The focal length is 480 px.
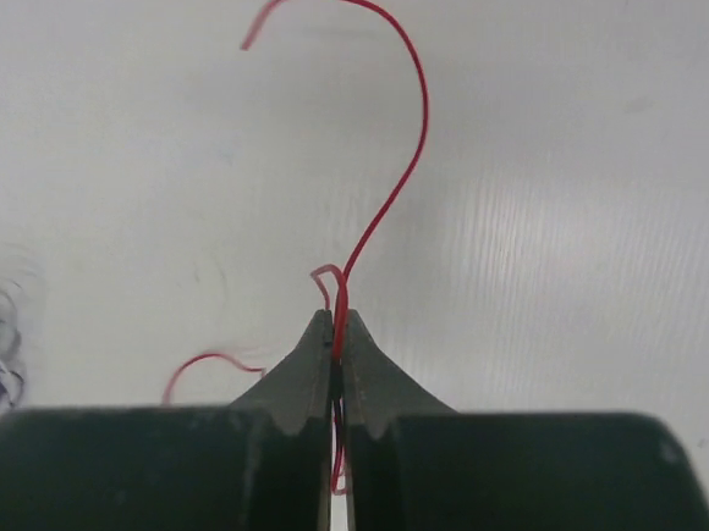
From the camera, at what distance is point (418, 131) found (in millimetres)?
242

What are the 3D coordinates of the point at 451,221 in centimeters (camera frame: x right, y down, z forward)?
(5.0, -2.3, 24.7)

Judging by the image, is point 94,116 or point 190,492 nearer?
point 190,492

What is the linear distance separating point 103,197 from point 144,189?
0.090 feet

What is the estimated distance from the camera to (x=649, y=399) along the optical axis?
0.25m

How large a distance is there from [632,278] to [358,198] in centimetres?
14.3

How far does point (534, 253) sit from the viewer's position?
24.4cm

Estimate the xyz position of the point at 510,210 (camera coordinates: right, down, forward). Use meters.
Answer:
(0.079, -0.028, 0.242)

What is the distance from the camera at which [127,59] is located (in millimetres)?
257

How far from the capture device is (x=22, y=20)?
0.857 feet

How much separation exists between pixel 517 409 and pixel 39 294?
292 mm

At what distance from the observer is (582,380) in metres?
0.25

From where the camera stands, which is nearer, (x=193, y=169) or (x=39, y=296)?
(x=193, y=169)

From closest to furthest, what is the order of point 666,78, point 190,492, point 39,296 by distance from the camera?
point 190,492, point 666,78, point 39,296

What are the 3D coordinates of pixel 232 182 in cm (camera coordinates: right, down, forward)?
(-6.7, -4.6, 26.0)

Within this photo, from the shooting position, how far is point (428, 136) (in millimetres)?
242

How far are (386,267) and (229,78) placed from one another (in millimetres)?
131

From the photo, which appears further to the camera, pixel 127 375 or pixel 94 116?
pixel 127 375

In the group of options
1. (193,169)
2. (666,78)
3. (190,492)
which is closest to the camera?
(190,492)

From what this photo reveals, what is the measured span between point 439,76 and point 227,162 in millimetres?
120

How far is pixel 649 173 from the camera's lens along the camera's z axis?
231 mm

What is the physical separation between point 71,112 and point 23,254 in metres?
0.09

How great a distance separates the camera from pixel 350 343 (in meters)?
0.11
